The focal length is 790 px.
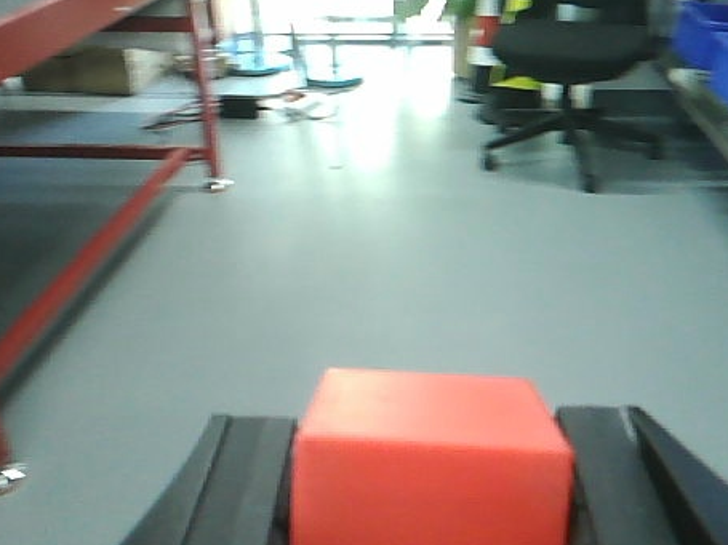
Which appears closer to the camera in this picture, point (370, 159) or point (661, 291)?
point (661, 291)

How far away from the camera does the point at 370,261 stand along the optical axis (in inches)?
85.49

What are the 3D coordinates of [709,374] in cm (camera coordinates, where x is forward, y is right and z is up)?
(166.3, 73.8, -21.9)

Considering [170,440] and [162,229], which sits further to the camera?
[162,229]

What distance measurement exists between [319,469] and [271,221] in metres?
2.36

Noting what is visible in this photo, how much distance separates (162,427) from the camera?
5.372ft

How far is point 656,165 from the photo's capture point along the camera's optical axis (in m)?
2.63

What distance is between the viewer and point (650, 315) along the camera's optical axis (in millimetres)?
1863

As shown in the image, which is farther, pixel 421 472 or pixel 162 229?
pixel 162 229

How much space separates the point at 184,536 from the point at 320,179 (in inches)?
103.32

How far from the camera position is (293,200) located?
100.65 inches

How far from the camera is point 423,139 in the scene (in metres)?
2.96

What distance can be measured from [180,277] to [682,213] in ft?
4.80

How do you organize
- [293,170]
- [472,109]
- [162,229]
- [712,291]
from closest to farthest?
[712,291] → [162,229] → [293,170] → [472,109]

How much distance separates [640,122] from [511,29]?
77.6cm

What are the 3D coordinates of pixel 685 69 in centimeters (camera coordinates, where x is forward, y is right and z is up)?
(242.5, 101.1, 64.1)

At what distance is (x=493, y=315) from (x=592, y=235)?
51.1 centimetres

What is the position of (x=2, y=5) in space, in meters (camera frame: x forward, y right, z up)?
(1.575, -0.695, 0.518)

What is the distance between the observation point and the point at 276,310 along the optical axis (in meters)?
1.99

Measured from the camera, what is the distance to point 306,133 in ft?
10.19

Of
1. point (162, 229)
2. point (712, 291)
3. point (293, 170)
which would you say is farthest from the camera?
point (293, 170)

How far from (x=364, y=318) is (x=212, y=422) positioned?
181.9 centimetres

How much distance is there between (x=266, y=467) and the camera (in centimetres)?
9.8
